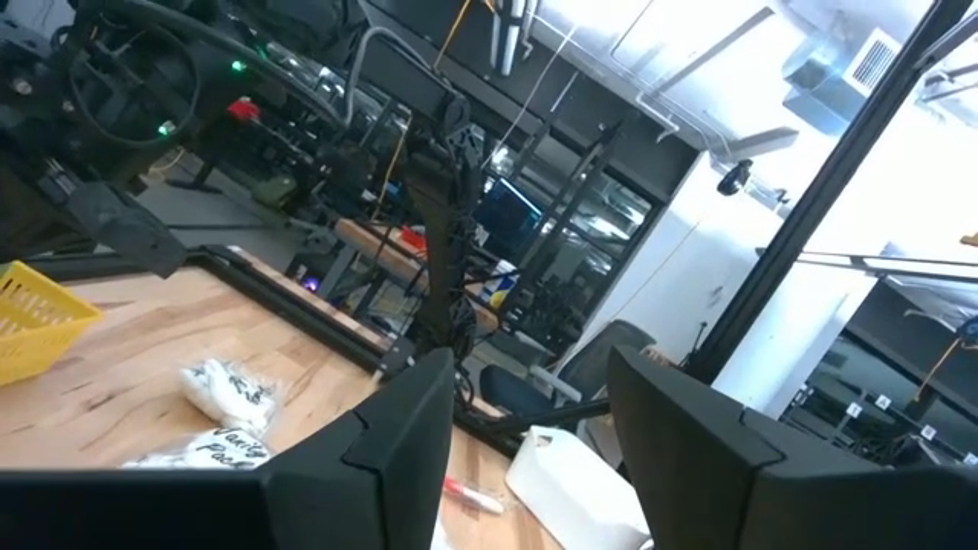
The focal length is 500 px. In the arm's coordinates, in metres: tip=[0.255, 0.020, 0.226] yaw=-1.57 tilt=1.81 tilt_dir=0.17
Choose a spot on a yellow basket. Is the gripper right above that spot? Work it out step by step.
Yellow basket: pixel (35, 304)
Where the gripper would land: below the picture
Gap right in the picture ≈ -0.289 m
Gap up in the picture ≈ 0.254 m
Picture right, in the arm's axes = (cos(yaw), sin(yaw)) = (cos(-1.57), sin(-1.57)) = (0.001, -1.000)
Picture up, in the arm's axes = (-sin(yaw), cos(yaw)) = (1.000, 0.001)
Move = gap right · picture right + gap up · picture up = -0.289 · (0.001, -1.000) + 0.254 · (1.000, 0.001) = (0.254, 0.289) m
Target = tip + move = (0.255, 0.020) + (0.254, 0.289) = (0.509, 0.309) m
Distance to move = √(0.254² + 0.289²) = 0.385 m
Lined up (within 0.02 m)? 0.385 ≥ 0.02, so no
